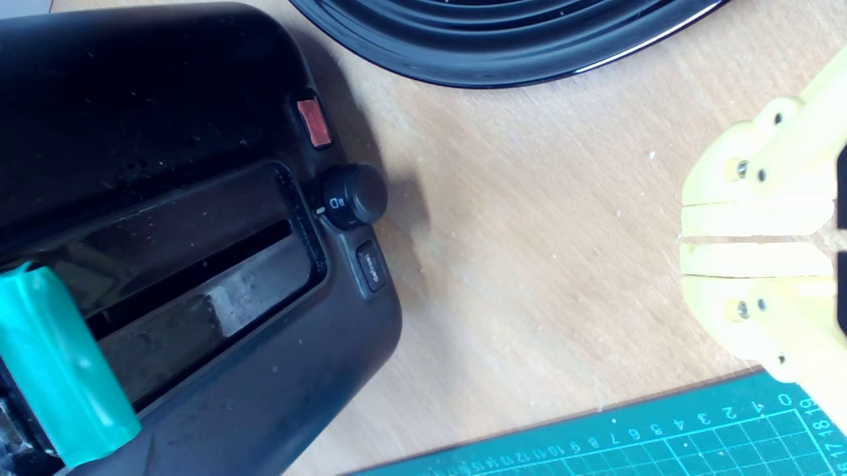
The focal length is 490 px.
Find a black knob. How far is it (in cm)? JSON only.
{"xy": [354, 187], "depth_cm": 26.6}
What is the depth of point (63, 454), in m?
0.149
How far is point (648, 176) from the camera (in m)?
0.249
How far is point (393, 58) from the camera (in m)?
0.280
